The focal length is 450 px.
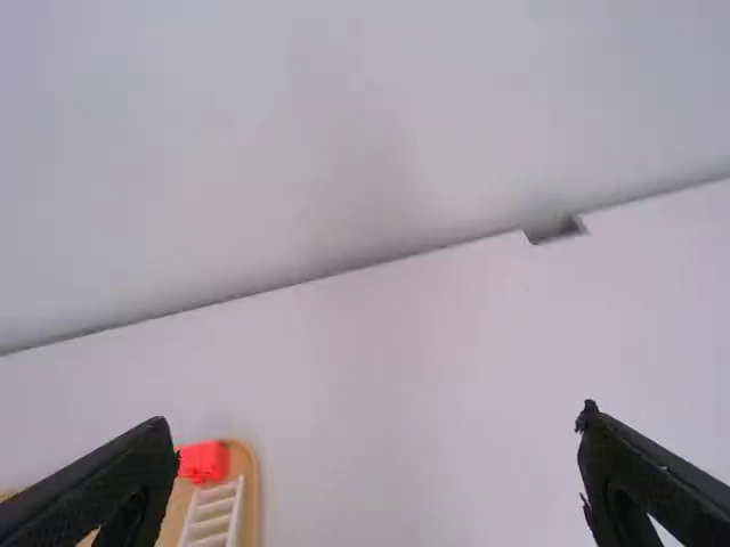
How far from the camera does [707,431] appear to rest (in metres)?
0.347

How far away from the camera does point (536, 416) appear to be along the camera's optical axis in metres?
0.377

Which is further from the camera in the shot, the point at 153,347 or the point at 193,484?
the point at 153,347

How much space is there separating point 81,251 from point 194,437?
0.235m

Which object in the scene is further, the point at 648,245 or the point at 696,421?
the point at 648,245

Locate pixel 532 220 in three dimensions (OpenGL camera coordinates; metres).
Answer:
(0.193, 0.070, -0.544)

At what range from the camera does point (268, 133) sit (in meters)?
0.413

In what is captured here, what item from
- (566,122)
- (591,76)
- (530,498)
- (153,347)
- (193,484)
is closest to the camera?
(530,498)

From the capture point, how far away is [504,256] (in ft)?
1.642

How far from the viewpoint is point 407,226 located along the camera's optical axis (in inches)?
20.50

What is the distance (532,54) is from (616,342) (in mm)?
273

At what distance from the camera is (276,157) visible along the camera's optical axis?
0.431 meters

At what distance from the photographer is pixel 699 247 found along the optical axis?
1.518 ft

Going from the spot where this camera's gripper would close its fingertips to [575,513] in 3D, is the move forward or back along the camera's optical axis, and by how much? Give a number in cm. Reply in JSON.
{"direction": "forward", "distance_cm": 23.1}

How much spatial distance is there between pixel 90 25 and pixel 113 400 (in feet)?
1.147

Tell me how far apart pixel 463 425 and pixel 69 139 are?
424 millimetres

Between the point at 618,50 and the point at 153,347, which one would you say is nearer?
the point at 618,50

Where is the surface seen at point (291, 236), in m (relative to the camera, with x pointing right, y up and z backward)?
(-0.094, 0.047, -0.505)

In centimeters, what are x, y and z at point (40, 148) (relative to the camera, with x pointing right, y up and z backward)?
(-29.3, 11.3, -38.6)

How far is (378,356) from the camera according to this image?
444 millimetres

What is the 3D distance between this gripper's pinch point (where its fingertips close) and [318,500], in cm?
31.0

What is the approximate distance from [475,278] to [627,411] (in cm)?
19.2

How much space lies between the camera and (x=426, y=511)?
344 mm

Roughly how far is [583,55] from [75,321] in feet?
2.076

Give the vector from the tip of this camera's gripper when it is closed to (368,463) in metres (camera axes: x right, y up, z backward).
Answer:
(-0.005, -0.123, -0.282)

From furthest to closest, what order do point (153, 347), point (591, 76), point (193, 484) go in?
point (153, 347)
point (591, 76)
point (193, 484)

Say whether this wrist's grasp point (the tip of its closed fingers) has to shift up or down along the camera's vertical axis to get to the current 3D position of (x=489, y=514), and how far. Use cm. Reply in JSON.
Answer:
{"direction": "down", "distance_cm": 14.6}
